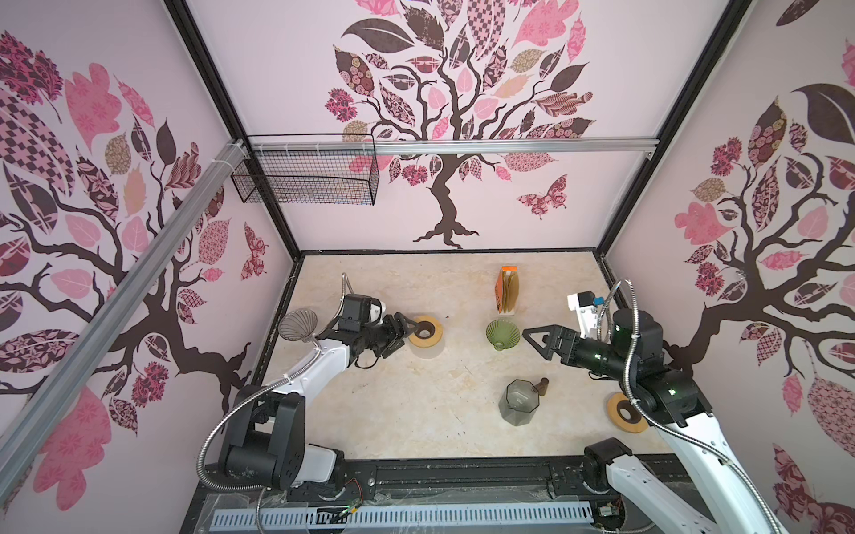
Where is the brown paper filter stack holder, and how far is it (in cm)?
(506, 287), 103.2 cm
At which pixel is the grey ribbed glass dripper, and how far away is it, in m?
(295, 325), 0.968 m
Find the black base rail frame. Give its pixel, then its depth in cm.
(467, 481), 76.6 cm
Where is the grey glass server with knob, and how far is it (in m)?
(520, 402), 0.917 m
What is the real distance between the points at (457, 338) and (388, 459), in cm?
37.9
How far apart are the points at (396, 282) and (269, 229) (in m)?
0.464
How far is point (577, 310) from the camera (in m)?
0.623
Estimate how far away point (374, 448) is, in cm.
80.6
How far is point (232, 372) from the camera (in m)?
0.895
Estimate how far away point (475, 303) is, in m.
1.092
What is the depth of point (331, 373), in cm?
57.9
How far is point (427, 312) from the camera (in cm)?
106.3
